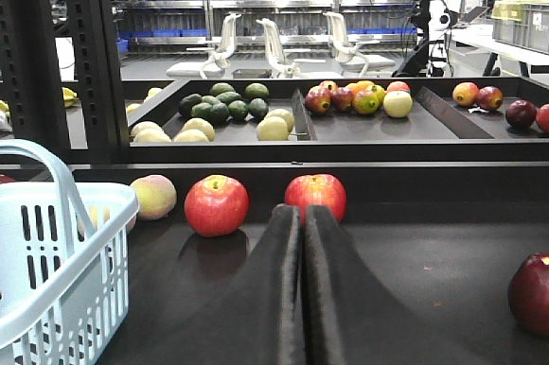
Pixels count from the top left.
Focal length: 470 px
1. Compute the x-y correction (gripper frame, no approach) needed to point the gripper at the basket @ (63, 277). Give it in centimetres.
Go 18.9 cm left and 18.2 cm down.
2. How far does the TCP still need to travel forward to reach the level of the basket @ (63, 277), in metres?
About 0.214 m.
